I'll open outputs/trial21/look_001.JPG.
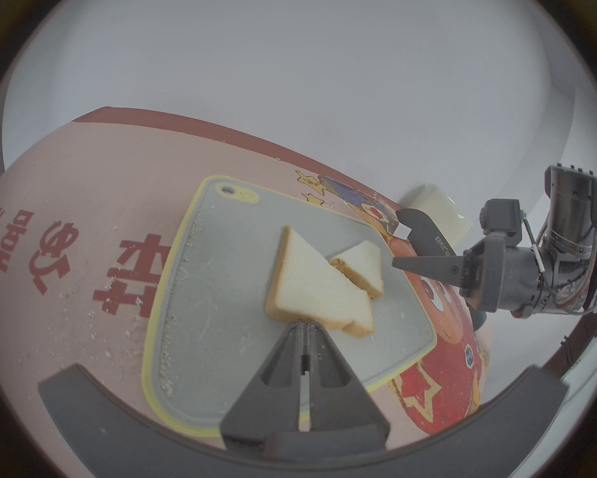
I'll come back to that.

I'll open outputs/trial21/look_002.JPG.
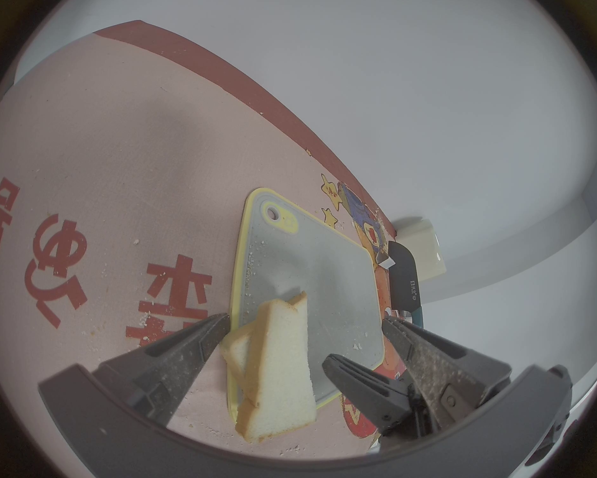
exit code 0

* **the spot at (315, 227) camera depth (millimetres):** 192
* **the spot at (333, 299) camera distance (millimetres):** 179
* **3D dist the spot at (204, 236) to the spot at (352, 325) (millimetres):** 188
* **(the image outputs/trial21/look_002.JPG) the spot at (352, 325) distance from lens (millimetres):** 187
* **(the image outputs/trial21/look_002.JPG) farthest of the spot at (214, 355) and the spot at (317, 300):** spot at (317, 300)
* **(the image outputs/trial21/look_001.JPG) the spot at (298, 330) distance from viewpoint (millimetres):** 73
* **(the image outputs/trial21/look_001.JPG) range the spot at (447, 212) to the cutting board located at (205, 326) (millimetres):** 697
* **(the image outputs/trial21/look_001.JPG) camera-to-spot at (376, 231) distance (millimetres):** 250
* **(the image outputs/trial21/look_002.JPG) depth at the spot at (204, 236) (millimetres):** 100
